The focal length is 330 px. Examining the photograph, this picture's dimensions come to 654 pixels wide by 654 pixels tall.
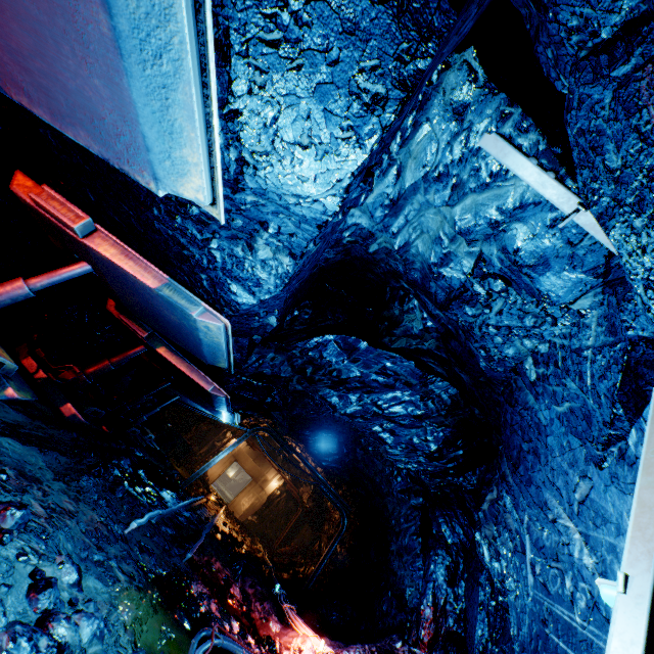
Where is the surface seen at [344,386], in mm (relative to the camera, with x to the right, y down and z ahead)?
(302, 1008, 5516)

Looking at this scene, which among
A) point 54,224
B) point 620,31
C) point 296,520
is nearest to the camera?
point 620,31

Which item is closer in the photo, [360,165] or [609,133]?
[609,133]

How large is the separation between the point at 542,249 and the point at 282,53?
2.14 m

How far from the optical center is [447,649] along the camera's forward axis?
18.3 feet

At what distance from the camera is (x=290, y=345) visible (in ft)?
18.6

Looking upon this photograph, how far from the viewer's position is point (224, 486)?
4291cm

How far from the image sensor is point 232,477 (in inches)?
2019

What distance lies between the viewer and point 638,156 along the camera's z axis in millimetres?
1188

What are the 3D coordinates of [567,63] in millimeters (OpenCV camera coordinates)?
(1177, -1287, 1600)

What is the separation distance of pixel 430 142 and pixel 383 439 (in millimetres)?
4438

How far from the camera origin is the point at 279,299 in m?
3.77

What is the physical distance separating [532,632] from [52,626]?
3.63 metres

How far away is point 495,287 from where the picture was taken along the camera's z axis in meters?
2.96

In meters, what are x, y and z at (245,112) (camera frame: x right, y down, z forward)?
(-0.40, -1.05, 1.61)

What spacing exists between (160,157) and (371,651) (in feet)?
27.9

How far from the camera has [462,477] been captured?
20.2 ft

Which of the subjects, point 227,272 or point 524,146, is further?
point 227,272

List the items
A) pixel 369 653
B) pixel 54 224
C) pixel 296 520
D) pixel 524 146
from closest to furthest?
pixel 524 146 → pixel 54 224 → pixel 369 653 → pixel 296 520

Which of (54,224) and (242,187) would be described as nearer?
(242,187)

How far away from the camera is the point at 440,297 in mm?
4062

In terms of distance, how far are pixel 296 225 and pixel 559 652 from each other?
383 cm

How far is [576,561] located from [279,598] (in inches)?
303
